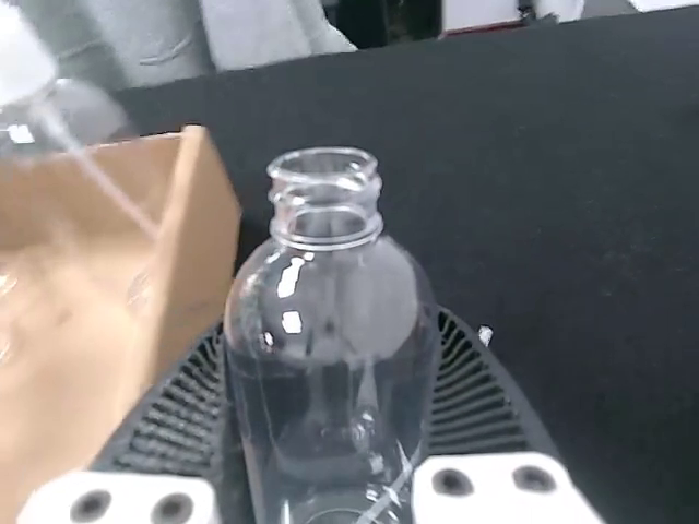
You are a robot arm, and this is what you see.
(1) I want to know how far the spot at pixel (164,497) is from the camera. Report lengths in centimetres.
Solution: 7.4
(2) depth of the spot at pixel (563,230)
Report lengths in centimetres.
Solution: 20.2
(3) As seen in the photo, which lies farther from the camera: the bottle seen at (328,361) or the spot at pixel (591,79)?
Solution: spot at pixel (591,79)
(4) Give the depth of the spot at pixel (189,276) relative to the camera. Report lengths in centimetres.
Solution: 16.4
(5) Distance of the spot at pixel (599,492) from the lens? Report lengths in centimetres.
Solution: 14.2
